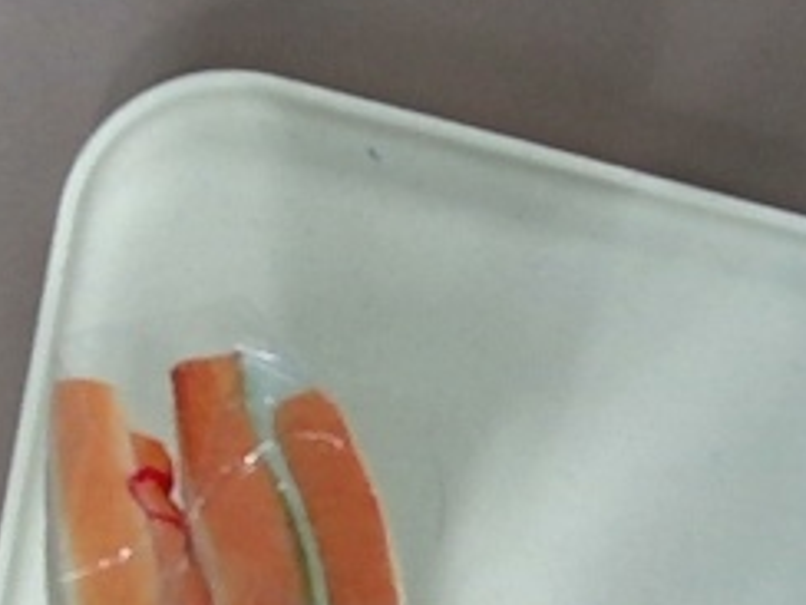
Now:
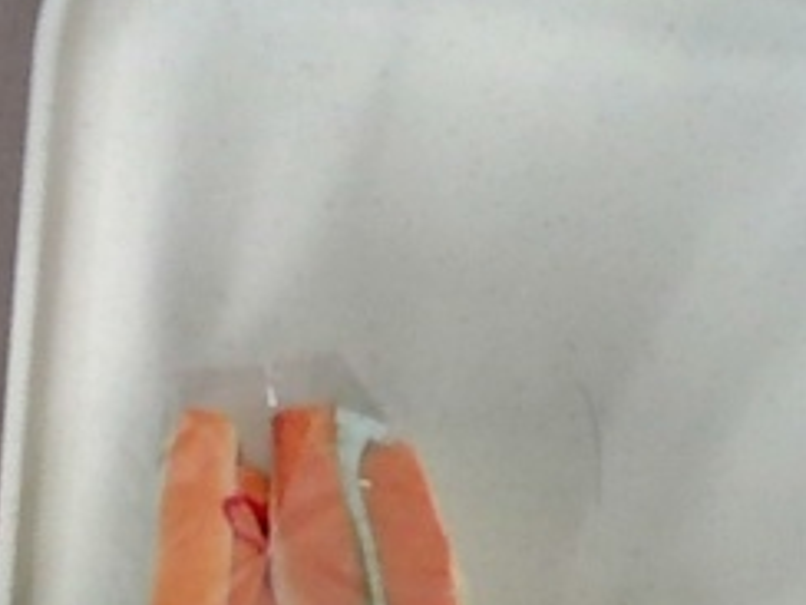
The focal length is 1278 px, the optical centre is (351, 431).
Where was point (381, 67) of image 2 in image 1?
[307, 228]
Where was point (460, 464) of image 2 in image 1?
hidden
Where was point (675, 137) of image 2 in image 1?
[514, 291]
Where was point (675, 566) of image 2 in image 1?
[492, 590]
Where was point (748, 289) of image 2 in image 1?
[559, 399]
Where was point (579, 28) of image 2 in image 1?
[452, 211]
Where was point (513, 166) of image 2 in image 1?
[396, 303]
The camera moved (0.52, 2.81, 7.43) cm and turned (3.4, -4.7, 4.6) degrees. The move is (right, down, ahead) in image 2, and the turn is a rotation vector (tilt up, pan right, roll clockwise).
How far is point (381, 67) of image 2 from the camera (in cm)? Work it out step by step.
In image 1: (307, 228)
Lens distortion: small
Corrected for the turn = (307, 228) rotated by (-3.4, 4.7, -4.6) degrees = (399, 305)
Shift in y = 305 - 67 = 238 px
Pixels from centre = 305 - 431 = -126 px
Depth = (focal length * move down - pixels from centre * move ahead) / shift = (1278 * 2.81 - (-126) * 7.43) / 238 = (3591.18 - (-936.18)) / 238 = 4527.36 / 238 = 19.0 cm
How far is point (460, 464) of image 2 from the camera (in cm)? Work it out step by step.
In image 1: hidden, so can't triangulate
Depth: about 21.1 cm
